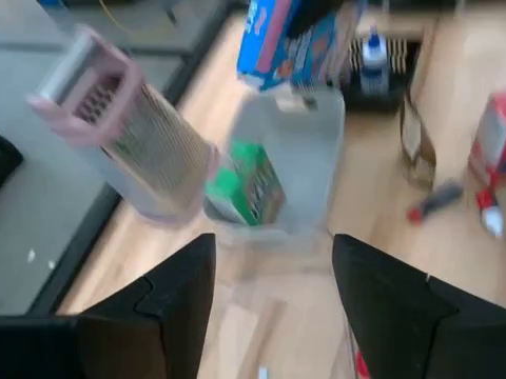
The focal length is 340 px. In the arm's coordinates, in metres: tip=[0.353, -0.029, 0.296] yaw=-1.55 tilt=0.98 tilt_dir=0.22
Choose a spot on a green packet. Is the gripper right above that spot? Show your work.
Green packet: pixel (246, 194)
Going straight down, the gripper lands at: (341, 372)
Offset right in the image ≈ -0.068 m
Offset up in the image ≈ 0.161 m
Image right, in the arm's axes = (cos(yaw), sin(yaw)) = (cos(-1.55), sin(-1.55)) = (0.021, -1.000)
Image up, in the arm's axes = (-sin(yaw), cos(yaw)) = (1.000, 0.021)
Move = offset right × image right + offset up × image up = -0.068 × (0.021, -1.000) + 0.161 × (1.000, 0.021) = (0.160, 0.071) m
Target = tip + move = (0.353, -0.029) + (0.160, 0.071) = (0.513, 0.042) m
Length of the move = √(0.160² + 0.071²) = 0.175 m
Lined up (within 0.02 m)? 0.175 ≥ 0.02, so no
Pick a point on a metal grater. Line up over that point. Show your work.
Metal grater: pixel (123, 135)
Going straight down, the gripper lands at: (341, 372)
Offset right in the image ≈ -0.192 m
Offset up in the image ≈ 0.226 m
Image right, in the arm's axes = (cos(yaw), sin(yaw)) = (cos(-1.55), sin(-1.55)) = (0.021, -1.000)
Image up, in the arm's axes = (-sin(yaw), cos(yaw)) = (1.000, 0.021)
Move = offset right × image right + offset up × image up = -0.192 × (0.021, -1.000) + 0.226 × (1.000, 0.021) = (0.222, 0.197) m
Target = tip + move = (0.353, -0.029) + (0.222, 0.197) = (0.575, 0.168) m
Length of the move = √(0.222² + 0.197²) = 0.297 m
Lined up to begin with (within 0.02 m)? 0.297 ≥ 0.02, so no
